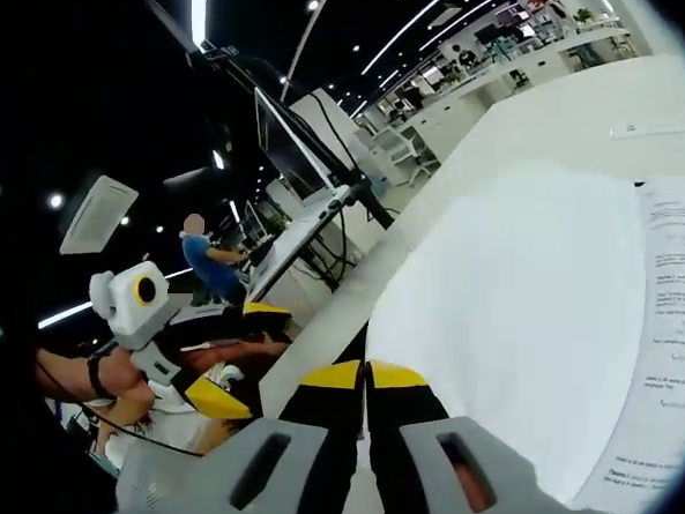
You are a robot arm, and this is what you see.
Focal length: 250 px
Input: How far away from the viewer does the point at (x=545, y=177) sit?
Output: 22.3 cm.
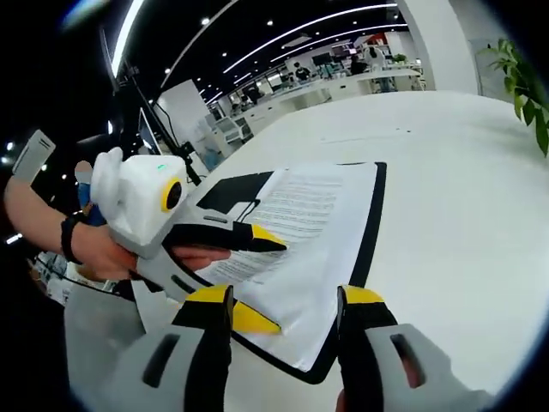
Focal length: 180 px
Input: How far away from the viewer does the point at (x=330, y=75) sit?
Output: 416.5 cm.
